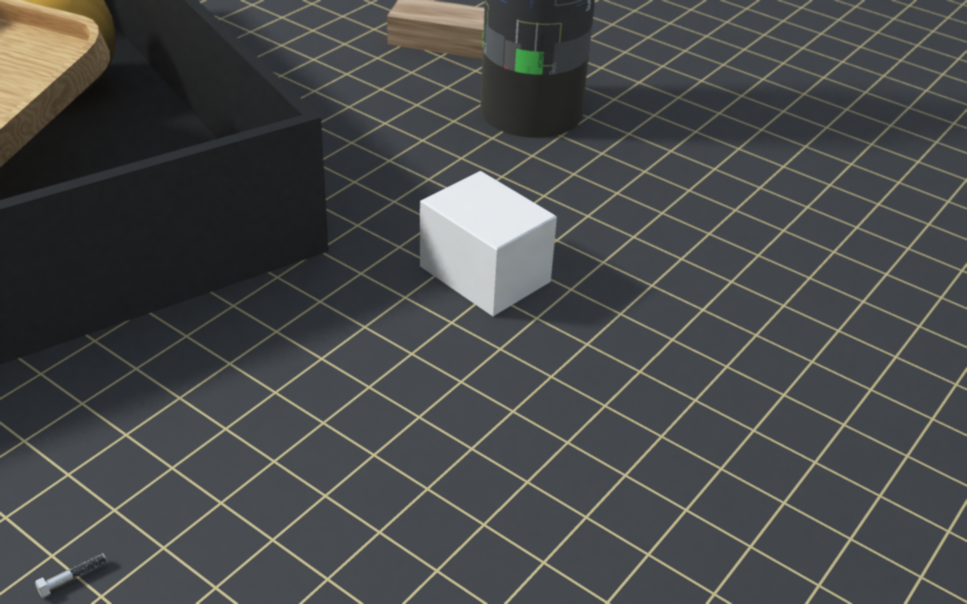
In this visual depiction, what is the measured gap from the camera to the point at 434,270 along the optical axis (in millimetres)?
553

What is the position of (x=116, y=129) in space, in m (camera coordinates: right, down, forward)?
(-0.202, -0.095, 0.642)

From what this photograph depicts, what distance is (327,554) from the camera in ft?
1.400

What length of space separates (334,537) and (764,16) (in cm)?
51.9

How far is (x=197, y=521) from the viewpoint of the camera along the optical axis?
1.431 feet

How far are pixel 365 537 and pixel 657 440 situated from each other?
128 mm

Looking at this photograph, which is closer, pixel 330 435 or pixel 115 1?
pixel 330 435

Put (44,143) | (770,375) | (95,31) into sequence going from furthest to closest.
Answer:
(44,143), (95,31), (770,375)

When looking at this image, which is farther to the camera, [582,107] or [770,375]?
[582,107]

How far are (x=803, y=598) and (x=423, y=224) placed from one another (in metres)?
0.237

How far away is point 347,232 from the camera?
58.1 cm

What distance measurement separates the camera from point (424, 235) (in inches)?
21.51

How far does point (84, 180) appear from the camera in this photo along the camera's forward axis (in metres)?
0.475

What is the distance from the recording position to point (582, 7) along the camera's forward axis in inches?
24.32

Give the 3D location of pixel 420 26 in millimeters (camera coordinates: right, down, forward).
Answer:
(-39, -171, 725)

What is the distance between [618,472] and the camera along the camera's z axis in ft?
1.521

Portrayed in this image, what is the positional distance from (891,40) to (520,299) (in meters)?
0.381
